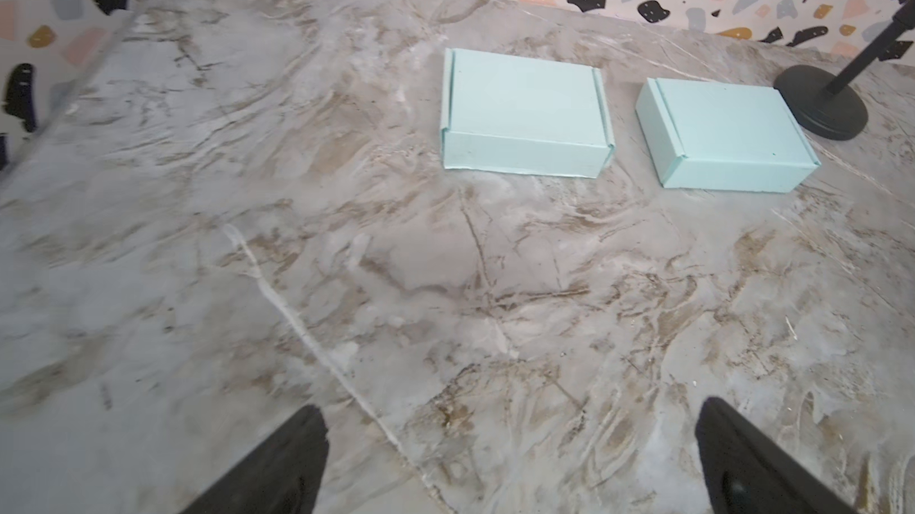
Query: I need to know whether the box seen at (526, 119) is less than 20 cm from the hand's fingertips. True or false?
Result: False.
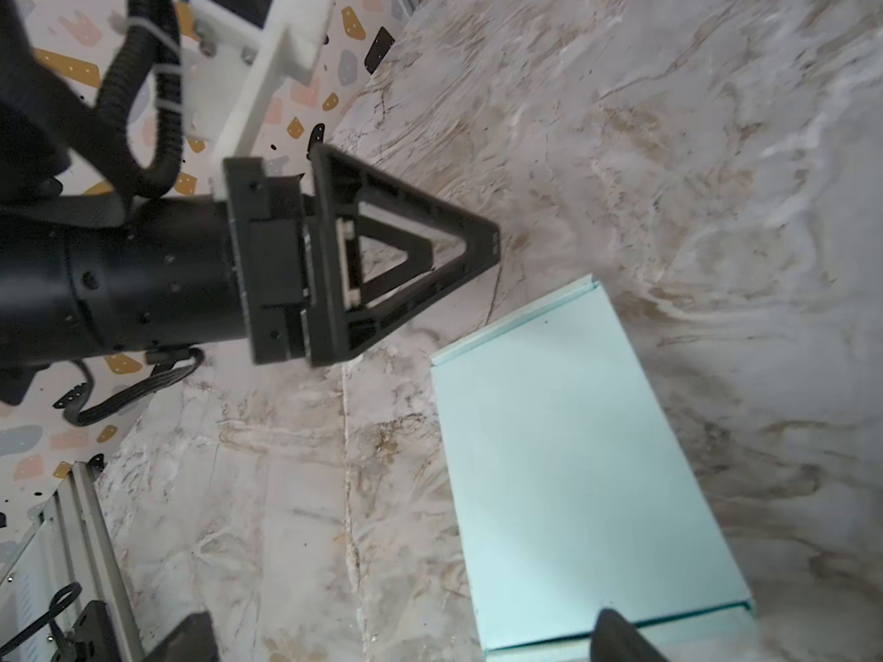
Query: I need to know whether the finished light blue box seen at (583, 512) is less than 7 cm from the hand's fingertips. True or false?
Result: False.
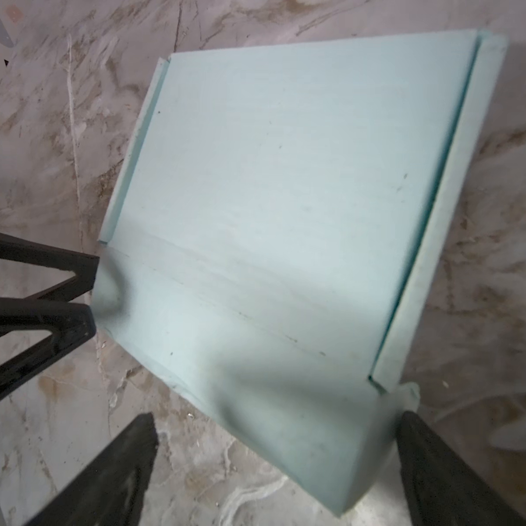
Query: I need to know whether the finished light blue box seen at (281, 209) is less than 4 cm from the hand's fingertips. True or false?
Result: False.
